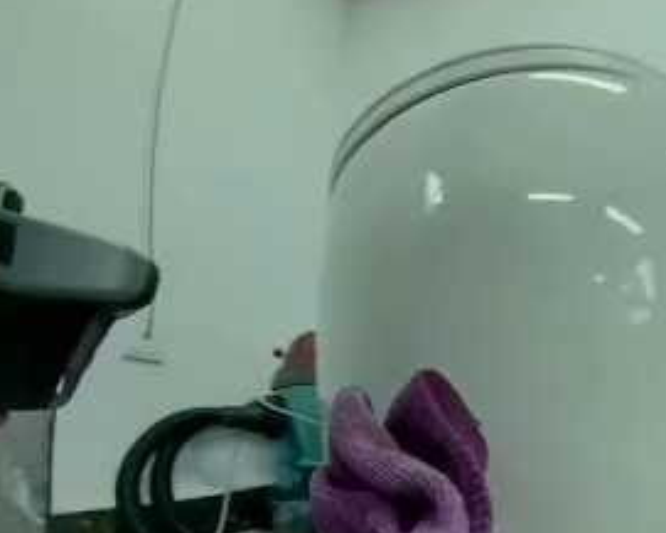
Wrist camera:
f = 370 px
[INFO] distance from camera to the point at (x=185, y=278) (m): 0.816
[INFO] camera depth of the point at (x=487, y=212) (m): 0.161
[INFO] the point at (x=237, y=342) observed depth (m): 0.883
